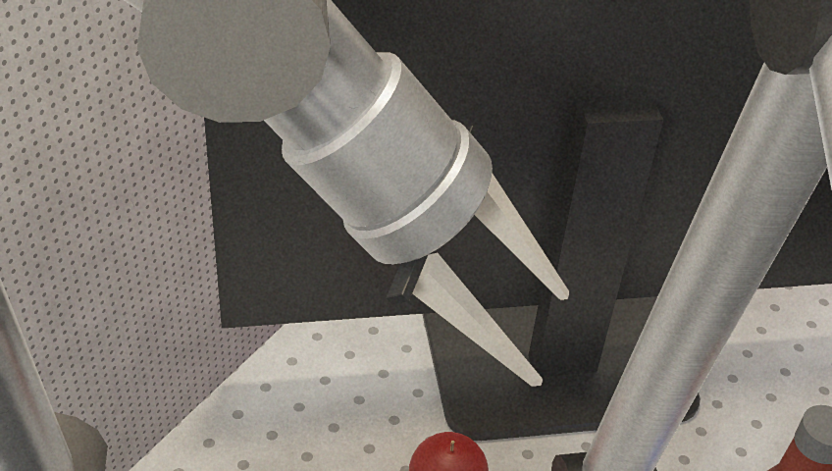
Point (87, 6) has a depth from the camera of 97.6 centimeters.
In camera coordinates, point (21, 428) has a depth of 59.1 centimeters.
The estimated depth of point (450, 392) from the camera is 93.1 centimeters.
Between point (251, 125) and point (486, 297), the one that lies farther from the camera is point (486, 297).
The range from the camera to point (828, 367) is 99.2 centimeters.
The distance between the lens and point (382, 121) is 49.7 centimeters.
